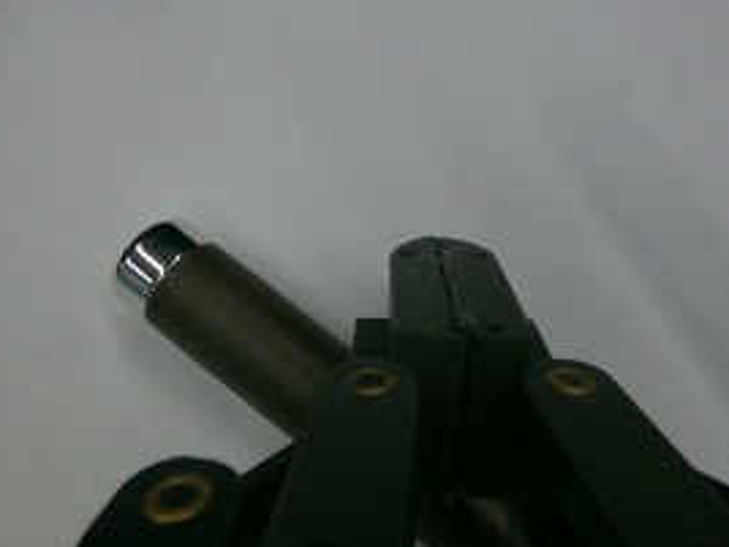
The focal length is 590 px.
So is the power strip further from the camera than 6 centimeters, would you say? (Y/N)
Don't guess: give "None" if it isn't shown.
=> None
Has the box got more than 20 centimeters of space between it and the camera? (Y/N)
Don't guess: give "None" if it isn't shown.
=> None
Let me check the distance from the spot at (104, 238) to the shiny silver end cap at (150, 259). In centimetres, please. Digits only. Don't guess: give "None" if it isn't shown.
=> 2.5
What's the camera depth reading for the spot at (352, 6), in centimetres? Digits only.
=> 15.5
